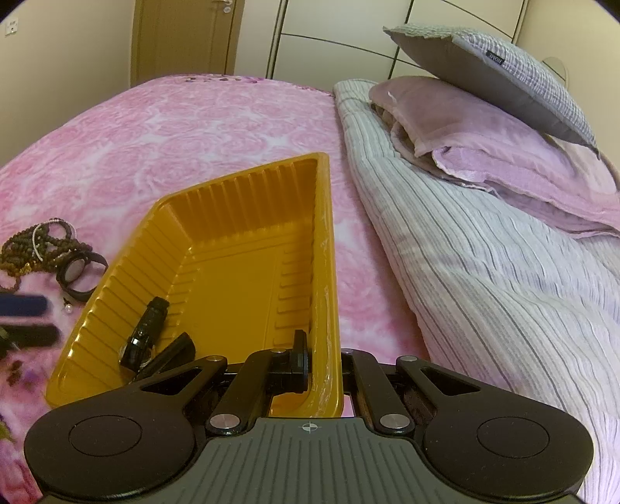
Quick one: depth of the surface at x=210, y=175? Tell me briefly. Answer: Around 45.2 centimeters.
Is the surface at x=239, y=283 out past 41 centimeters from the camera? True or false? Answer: False.
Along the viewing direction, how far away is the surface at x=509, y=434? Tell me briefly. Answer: 4.3 centimeters or so.
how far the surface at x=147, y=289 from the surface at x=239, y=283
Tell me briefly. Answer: Just about 8.7 centimeters.
